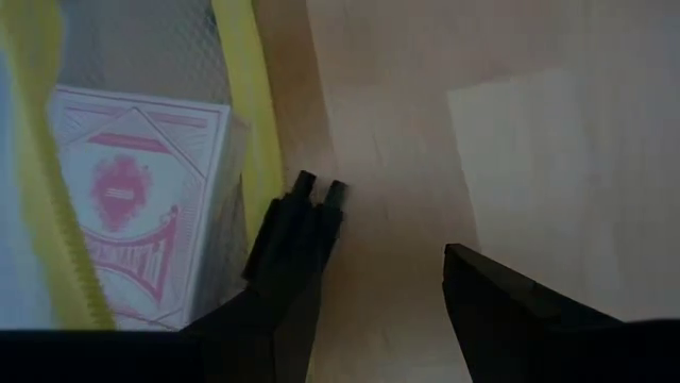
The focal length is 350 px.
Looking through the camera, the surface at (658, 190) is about 0.115 metres away.
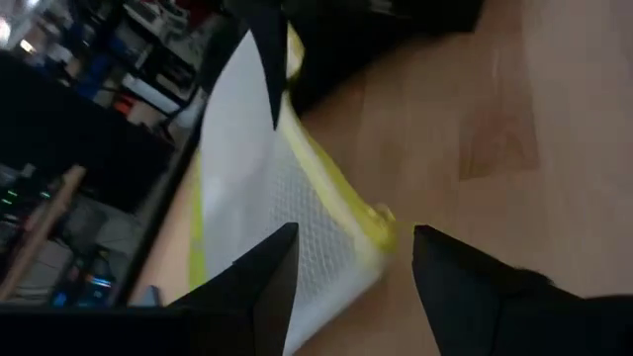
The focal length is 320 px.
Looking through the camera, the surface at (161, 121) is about 3.725 metres away.
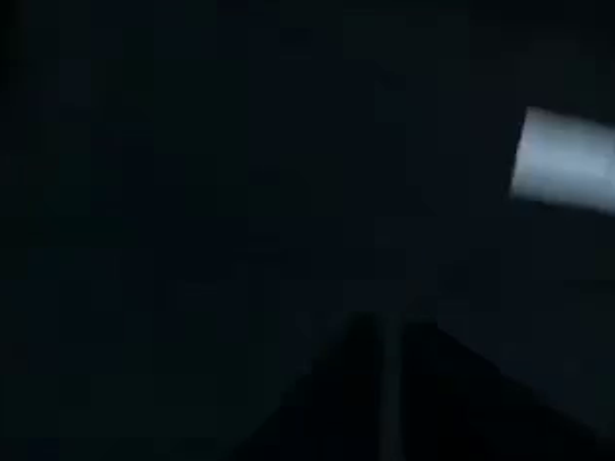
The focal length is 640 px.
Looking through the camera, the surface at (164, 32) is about 0.138 metres away.
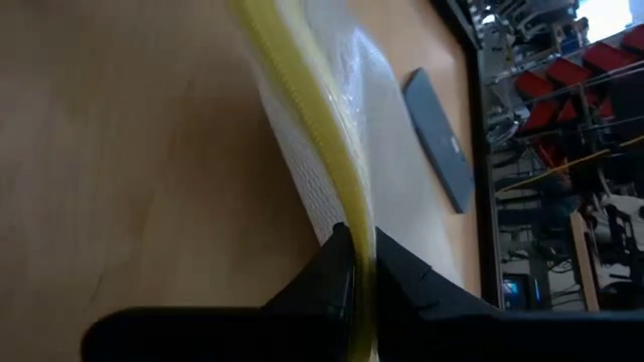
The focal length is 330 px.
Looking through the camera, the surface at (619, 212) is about 2.040 metres away.
